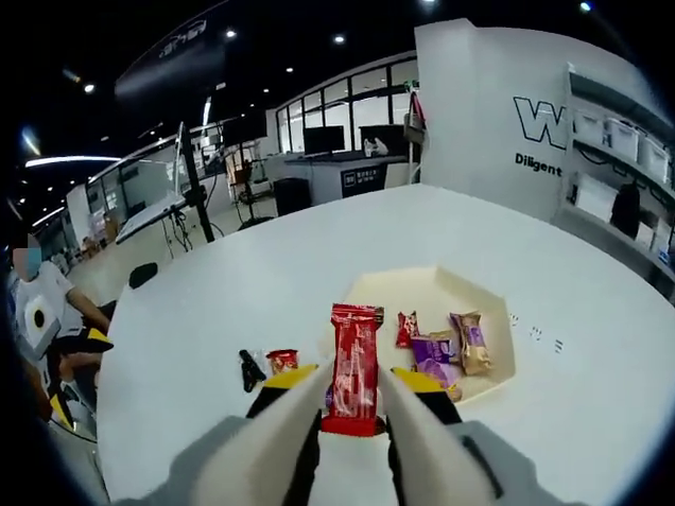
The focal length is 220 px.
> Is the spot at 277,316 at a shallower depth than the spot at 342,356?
Nope
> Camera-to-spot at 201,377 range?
It's about 19.6 cm away.
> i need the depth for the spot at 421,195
Estimated at 74.7 cm.
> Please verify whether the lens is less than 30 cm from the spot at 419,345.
Yep
